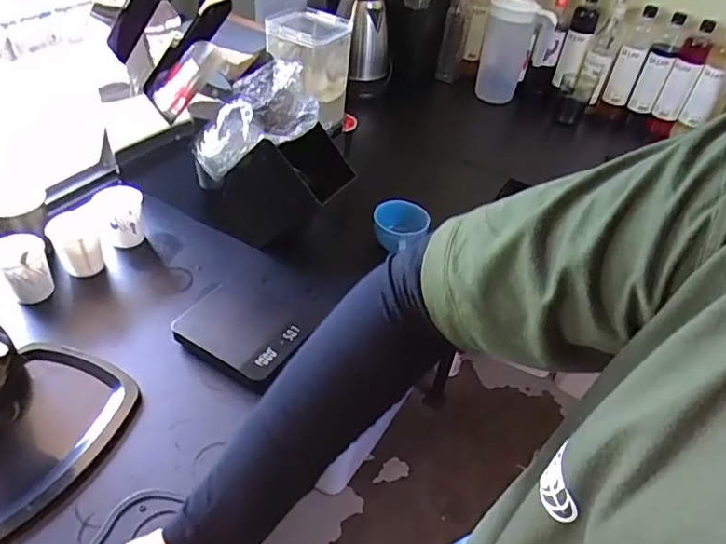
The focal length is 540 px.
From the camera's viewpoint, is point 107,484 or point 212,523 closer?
point 212,523

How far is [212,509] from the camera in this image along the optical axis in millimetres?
363

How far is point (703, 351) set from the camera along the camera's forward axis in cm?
21.4

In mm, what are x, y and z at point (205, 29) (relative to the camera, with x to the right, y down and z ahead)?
(-236, -364, 834)

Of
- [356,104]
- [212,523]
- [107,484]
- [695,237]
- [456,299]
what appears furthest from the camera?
[356,104]

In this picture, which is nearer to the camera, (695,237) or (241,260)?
(695,237)

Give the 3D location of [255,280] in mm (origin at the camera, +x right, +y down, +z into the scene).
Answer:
(-169, 15, 864)

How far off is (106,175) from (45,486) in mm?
577

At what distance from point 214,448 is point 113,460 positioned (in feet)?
0.367

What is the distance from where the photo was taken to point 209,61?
801mm

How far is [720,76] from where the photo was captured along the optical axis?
1.268m

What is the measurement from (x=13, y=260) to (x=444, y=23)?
1098 mm

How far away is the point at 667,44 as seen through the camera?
1.376 m

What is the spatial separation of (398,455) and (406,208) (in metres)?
1.006

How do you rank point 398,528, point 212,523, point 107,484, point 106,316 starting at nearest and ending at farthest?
point 212,523, point 107,484, point 106,316, point 398,528

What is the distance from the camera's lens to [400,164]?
55.51 inches

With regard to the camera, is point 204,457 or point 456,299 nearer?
point 456,299

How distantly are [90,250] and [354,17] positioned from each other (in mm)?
806

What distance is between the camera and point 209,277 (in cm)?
85.2

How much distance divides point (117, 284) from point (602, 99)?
1267 millimetres

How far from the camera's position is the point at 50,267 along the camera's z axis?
0.820 meters

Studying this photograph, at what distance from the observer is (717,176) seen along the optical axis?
0.721 feet

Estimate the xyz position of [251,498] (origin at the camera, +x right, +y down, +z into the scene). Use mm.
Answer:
(-75, 153, 364)
